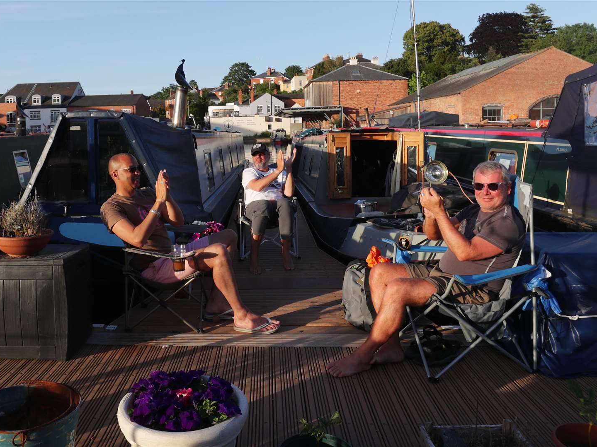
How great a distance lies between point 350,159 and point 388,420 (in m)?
6.53

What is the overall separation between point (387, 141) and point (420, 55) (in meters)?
58.0

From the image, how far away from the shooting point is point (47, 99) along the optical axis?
75.8 m

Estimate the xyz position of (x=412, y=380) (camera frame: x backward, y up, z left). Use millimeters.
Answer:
(-3461, -900, -652)

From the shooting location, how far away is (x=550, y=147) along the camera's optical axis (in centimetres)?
725

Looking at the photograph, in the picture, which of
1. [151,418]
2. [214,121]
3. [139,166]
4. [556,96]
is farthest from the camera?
[214,121]

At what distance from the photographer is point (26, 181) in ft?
32.6

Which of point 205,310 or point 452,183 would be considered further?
point 452,183

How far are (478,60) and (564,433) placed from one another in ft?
209

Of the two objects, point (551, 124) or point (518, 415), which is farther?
point (551, 124)

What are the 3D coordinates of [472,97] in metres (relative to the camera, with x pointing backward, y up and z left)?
(-32.23, 6.71, -9.27)

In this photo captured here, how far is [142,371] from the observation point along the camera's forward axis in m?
3.51

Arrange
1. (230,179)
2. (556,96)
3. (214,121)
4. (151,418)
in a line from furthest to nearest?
(214,121)
(556,96)
(230,179)
(151,418)

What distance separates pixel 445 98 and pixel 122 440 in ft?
111

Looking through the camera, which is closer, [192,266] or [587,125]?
[192,266]

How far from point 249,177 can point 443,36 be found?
63.4 metres

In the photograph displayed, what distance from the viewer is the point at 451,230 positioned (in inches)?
131

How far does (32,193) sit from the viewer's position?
5738mm

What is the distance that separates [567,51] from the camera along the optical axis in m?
62.5

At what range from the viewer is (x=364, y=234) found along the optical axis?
6.89 m

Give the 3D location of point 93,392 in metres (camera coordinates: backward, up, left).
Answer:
(-3.22, -0.91, 1.10)

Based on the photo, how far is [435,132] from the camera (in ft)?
40.4

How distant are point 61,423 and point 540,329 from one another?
264 centimetres
